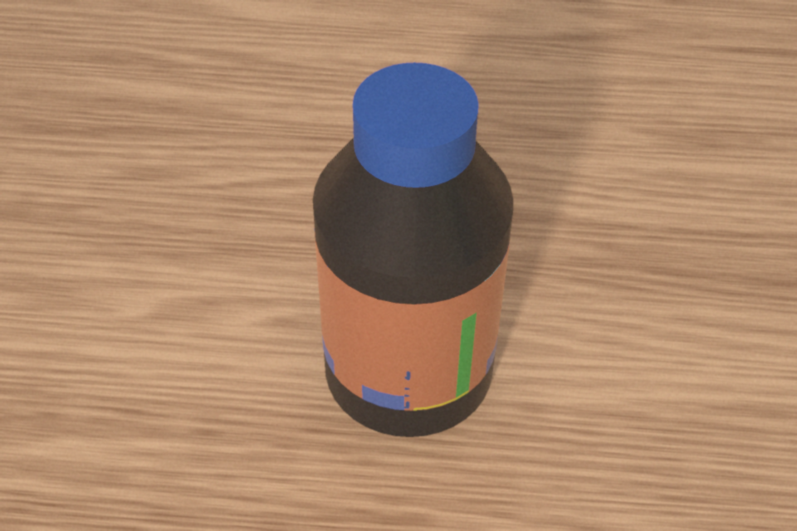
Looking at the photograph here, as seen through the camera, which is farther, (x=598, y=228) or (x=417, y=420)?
(x=598, y=228)

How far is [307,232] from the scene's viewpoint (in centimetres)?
39.1

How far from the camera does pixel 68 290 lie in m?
0.37

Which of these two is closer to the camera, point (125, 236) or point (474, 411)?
point (474, 411)

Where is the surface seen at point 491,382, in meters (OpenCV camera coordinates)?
(0.029, 0.036, 0.352)

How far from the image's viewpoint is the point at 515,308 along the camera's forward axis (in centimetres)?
37.1

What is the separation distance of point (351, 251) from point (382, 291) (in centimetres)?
1.3

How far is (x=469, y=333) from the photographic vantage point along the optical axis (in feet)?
1.01

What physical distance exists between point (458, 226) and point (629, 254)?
123 millimetres

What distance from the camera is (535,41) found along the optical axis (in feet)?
1.49

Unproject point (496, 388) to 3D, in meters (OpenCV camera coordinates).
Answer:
(0.030, 0.038, 0.351)

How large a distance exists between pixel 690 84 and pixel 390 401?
0.20 metres

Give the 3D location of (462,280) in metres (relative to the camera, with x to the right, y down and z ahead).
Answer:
(0.016, 0.004, 0.287)

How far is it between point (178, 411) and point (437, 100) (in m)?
0.13

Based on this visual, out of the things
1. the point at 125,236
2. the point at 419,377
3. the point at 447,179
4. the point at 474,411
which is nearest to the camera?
the point at 447,179

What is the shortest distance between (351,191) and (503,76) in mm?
177

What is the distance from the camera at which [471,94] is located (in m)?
0.27

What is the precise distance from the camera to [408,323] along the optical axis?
11.64 inches

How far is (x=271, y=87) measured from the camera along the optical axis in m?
0.44

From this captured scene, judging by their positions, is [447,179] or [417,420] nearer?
[447,179]

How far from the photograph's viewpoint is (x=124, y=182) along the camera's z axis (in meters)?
0.41

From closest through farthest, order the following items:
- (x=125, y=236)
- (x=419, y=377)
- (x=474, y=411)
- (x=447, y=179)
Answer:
1. (x=447, y=179)
2. (x=419, y=377)
3. (x=474, y=411)
4. (x=125, y=236)
